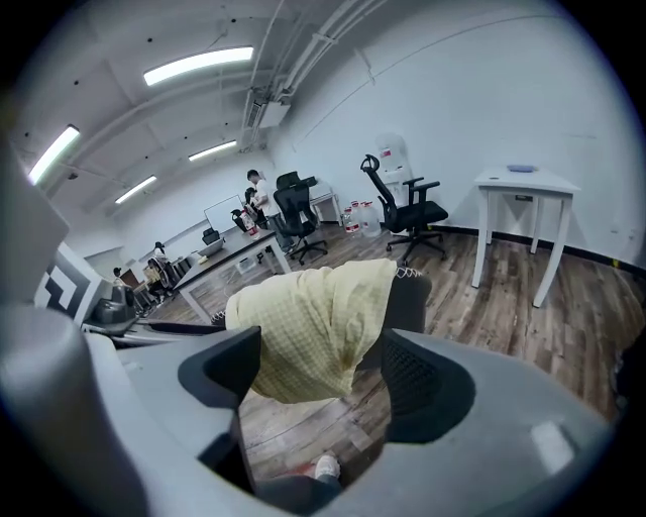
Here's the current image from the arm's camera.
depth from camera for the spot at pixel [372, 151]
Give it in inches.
~72.5 inches.
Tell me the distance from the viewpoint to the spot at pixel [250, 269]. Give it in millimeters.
~2765 millimeters.
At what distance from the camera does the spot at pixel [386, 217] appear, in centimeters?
~143.2 centimeters.
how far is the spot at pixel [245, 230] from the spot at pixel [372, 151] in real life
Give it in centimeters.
~250.2 centimeters.
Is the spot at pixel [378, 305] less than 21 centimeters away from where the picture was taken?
Yes.
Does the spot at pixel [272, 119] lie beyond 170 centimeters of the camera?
Yes.
